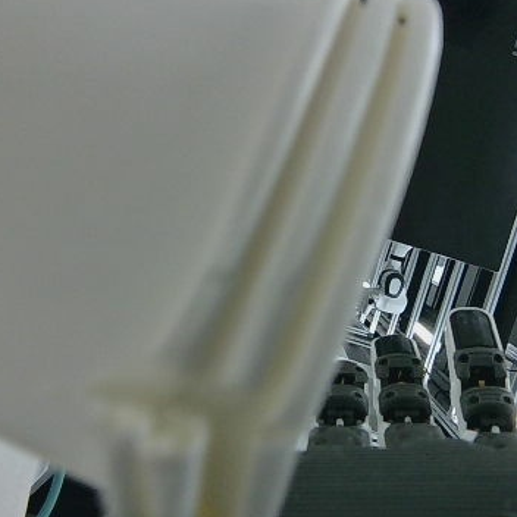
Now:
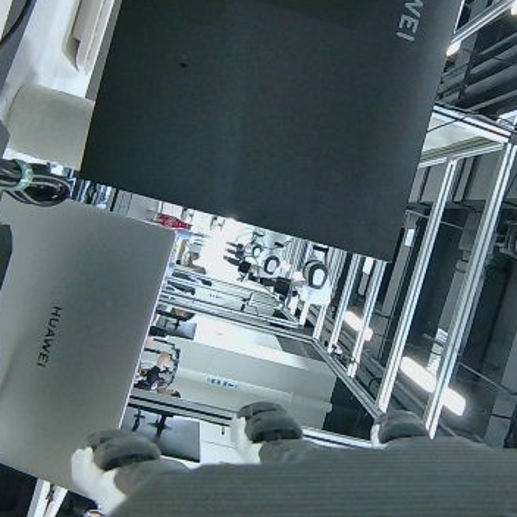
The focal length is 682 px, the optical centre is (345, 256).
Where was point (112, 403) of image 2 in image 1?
hidden
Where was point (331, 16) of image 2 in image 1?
[449, 36]
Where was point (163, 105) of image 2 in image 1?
hidden
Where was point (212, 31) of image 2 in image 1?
hidden
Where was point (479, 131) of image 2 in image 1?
out of view
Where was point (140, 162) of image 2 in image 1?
hidden
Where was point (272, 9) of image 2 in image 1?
hidden
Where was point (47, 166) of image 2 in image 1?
hidden
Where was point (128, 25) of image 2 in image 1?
hidden
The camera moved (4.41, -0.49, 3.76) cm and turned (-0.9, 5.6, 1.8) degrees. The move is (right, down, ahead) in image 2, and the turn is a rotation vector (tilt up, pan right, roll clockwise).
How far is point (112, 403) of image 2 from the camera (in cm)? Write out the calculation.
Same point in image 1: hidden, so can't triangulate
Depth by eye ≈ 76.3 cm
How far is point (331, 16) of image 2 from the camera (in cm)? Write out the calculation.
Same point in image 1: (449, 36)
Lens distortion: small
Without the rotation = (449, 36) rotated by (0.9, -5.6, -1.8) degrees = (375, 24)
Parallax in x = 375 - 331 = 44 px
Pixels from centre = 375 - 345 = 30 px
Depth = (focal length × move right - pixels from centre × move ahead) / parallax = (682 × 4.41 - 30 × 3.76) / 44 = (3007.62 - 112.8) / 44 = 2894.82 / 44 = 65.8 cm
